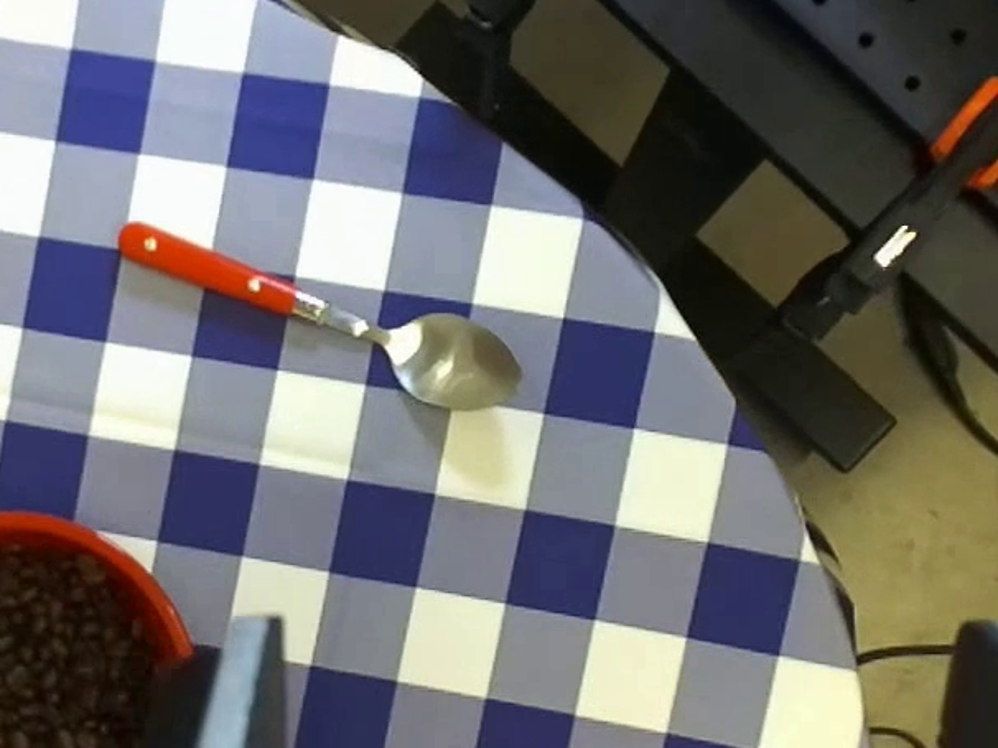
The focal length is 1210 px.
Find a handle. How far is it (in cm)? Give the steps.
Location: (152, 246)
Edges: (121, 235), (295, 302)
Apparent size = √((295 − 121)² + (302 − 235)²) = 186 px
Actual size ≈ 8.6 cm
Distance from the camera = focal length × actual size / apparent size = 1210 × 8.6 / 186 = 55.9 cm
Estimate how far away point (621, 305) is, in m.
0.54
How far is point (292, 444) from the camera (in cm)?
55.3
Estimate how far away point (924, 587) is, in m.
1.34
